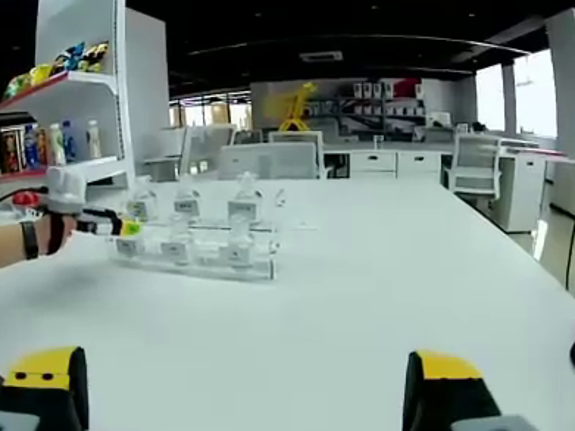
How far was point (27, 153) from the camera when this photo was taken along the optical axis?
3.223ft

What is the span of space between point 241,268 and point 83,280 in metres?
0.30

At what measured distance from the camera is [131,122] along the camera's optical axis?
2.90 m

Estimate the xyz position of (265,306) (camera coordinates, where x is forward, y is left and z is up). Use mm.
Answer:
(414, 28, -126)

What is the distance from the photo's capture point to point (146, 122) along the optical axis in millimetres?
3131

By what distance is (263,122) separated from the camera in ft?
18.19

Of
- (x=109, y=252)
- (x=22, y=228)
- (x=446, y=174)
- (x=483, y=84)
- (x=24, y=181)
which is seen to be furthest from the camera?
(x=483, y=84)

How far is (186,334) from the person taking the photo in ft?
1.15

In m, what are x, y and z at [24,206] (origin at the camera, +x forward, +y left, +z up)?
(0.851, 0.976, 0.026)

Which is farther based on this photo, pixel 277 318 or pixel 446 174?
pixel 446 174

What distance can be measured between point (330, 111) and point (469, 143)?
3.76 metres

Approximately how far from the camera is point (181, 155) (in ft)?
5.37

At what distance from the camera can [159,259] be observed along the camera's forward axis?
0.53 m

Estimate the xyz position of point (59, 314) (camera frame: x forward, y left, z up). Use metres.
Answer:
(0.359, 0.338, -0.155)

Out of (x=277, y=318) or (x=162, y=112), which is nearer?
(x=277, y=318)

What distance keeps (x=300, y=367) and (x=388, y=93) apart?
6.08 metres

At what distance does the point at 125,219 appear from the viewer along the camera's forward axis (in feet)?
1.72

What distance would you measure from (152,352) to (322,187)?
3.042 feet

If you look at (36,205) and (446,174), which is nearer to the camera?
(36,205)

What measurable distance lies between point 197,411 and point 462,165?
8.976 feet

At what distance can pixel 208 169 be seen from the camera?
189.1cm

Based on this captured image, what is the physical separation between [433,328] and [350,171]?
7.563 ft

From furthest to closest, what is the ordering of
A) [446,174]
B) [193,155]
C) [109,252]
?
[446,174] → [193,155] → [109,252]
